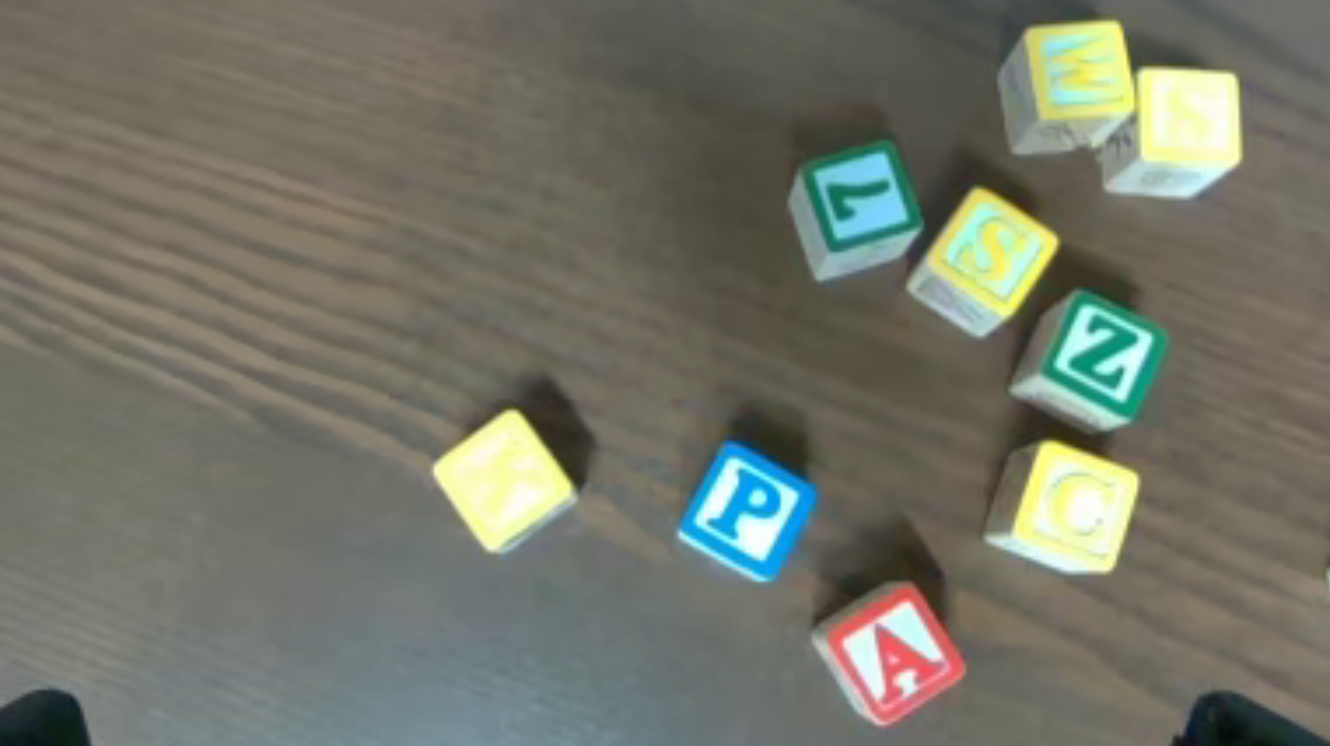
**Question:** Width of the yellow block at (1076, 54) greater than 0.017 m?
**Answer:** Yes

